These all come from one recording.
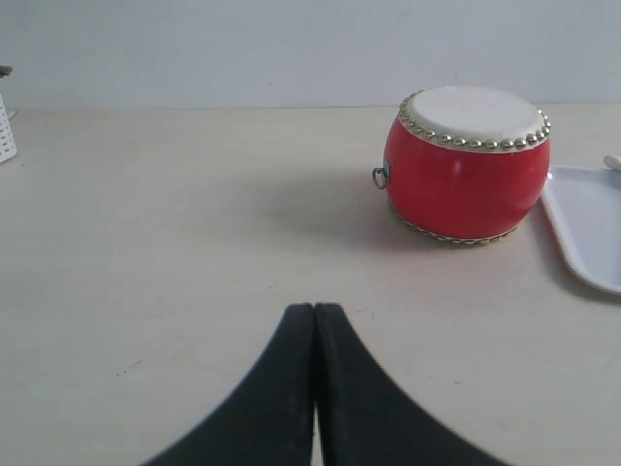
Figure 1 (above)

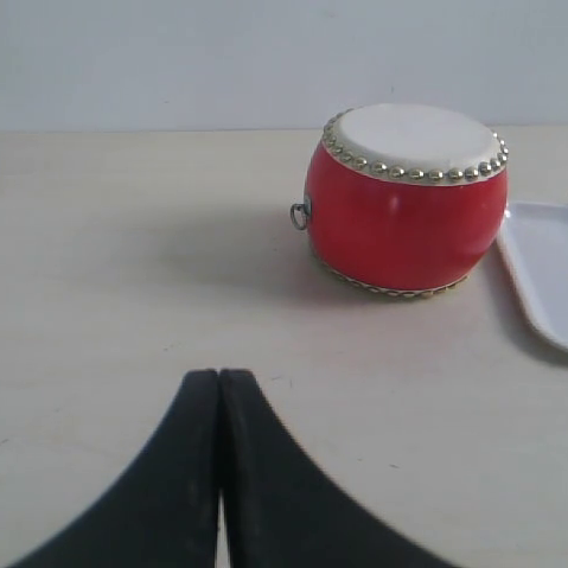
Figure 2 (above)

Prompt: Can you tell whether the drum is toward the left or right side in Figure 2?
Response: Right

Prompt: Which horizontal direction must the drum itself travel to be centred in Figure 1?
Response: Left

